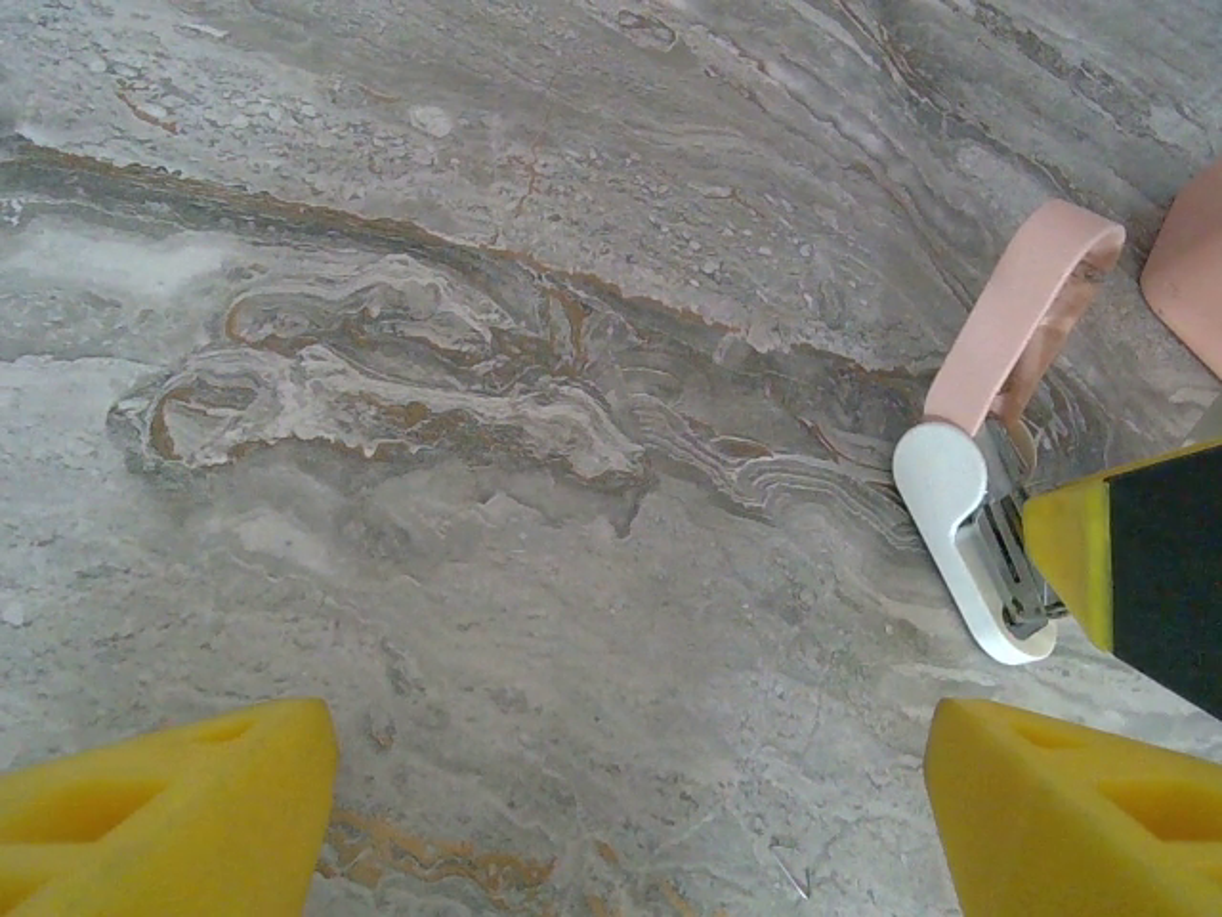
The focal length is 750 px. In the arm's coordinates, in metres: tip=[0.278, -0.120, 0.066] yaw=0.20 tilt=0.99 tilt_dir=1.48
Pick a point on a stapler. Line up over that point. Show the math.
Stapler: at (965, 463)
Spot straight below the gripper: (514, 776)
Offset right in the picture ≈ 0.100 m
Offset up in the picture ≈ 0.072 m
Picture right, in the arm's axes = (cos(yaw), sin(yaw)) = (cos(0.20), sin(0.20)) = (0.980, 0.199)
Picture up, in the arm's axes = (-sin(yaw), cos(yaw)) = (-0.199, 0.980)
Move = offset right × picture right + offset up × picture up = 0.100 × (0.980, 0.199) + 0.072 × (-0.199, 0.980) = (0.084, 0.090) m
New position = tip + move = (0.278, -0.120) + (0.084, 0.090) = (0.362, -0.030) m
Distance to move = √(0.084² + 0.090²) = 0.123 m
Lined up before moving (within 0.02 m)? 0.123 ≥ 0.02, so no
